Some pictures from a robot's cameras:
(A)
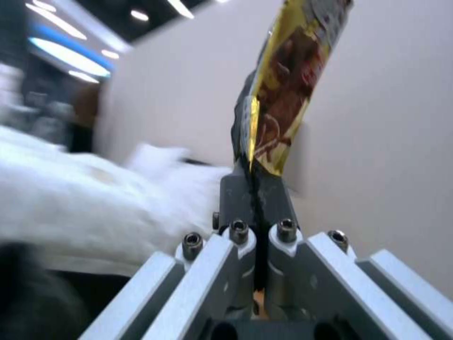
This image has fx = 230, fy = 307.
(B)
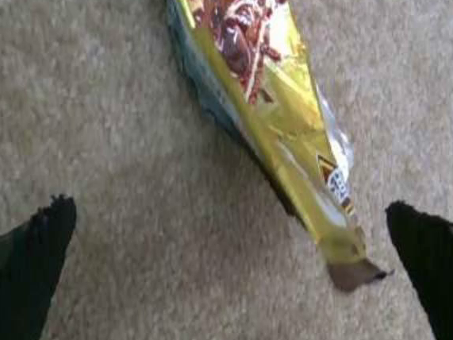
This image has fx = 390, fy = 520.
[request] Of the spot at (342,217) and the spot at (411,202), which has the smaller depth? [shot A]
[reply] the spot at (411,202)
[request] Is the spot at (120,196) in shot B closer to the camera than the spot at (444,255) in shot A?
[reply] yes
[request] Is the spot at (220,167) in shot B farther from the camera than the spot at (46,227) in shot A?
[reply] no
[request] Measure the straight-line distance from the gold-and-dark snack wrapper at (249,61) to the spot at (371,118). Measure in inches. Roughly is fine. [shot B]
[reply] around 4 in
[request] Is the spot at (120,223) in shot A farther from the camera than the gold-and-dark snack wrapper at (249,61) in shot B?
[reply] yes
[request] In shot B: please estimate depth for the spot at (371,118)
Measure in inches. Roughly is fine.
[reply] around 9 in
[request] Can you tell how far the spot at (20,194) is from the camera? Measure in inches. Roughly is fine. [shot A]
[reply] around 26 in
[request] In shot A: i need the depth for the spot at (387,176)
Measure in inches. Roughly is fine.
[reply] around 39 in
